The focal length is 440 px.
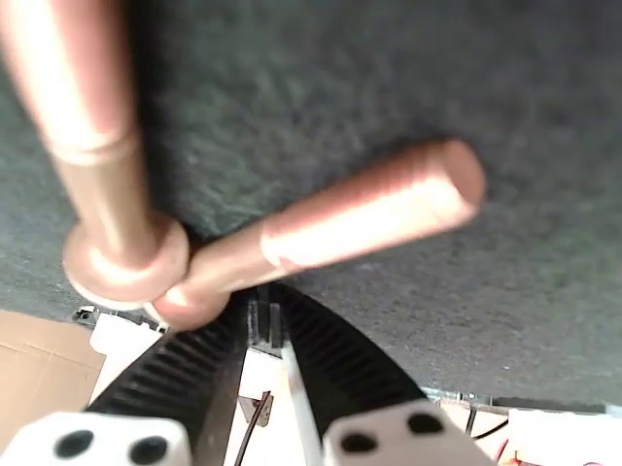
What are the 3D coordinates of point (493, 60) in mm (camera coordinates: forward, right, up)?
(40, 17, 15)

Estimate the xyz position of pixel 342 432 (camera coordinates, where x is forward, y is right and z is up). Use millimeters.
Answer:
(76, 7, -35)

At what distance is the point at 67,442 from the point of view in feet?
0.235

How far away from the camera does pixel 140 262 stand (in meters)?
0.081

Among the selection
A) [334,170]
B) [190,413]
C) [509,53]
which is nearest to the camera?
[509,53]

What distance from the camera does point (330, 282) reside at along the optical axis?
11.1cm

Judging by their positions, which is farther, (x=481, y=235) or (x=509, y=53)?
(x=481, y=235)

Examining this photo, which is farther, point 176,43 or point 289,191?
point 289,191

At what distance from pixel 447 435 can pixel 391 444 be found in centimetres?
1.0

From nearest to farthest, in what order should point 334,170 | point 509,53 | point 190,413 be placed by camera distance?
1. point 509,53
2. point 334,170
3. point 190,413

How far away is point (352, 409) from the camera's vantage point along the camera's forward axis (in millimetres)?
84

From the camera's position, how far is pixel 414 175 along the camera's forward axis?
0.053 meters

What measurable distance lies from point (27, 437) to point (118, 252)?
3.3 cm

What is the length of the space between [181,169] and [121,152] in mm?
13

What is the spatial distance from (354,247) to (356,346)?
43 mm

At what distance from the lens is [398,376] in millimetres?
91

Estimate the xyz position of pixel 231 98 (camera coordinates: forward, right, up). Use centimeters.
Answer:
(5.4, -0.9, 1.6)

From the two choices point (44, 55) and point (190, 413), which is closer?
point (44, 55)

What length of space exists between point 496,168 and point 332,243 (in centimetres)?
2.5

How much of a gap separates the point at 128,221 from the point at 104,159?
0.048 feet

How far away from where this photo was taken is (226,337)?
0.344 feet

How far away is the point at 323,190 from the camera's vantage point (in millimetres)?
67

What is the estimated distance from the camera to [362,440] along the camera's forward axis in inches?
2.98
